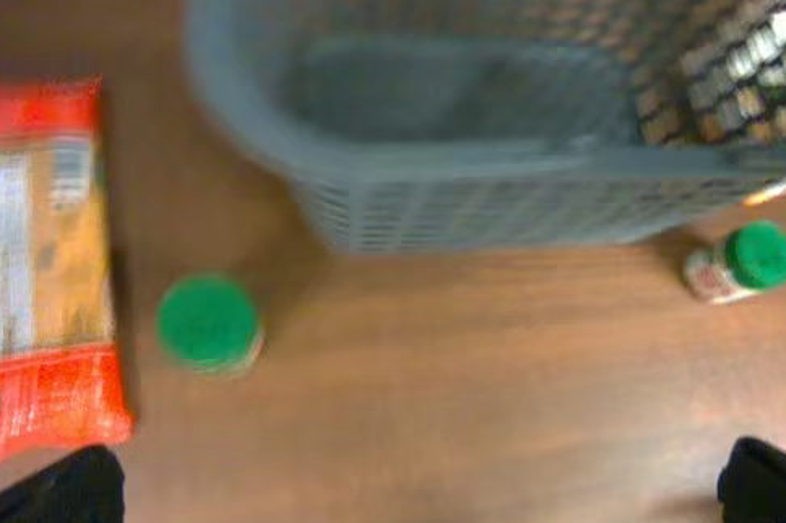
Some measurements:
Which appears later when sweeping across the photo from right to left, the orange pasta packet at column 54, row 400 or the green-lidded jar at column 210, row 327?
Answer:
the orange pasta packet
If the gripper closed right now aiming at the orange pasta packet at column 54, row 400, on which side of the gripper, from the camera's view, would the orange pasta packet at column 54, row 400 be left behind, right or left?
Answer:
left
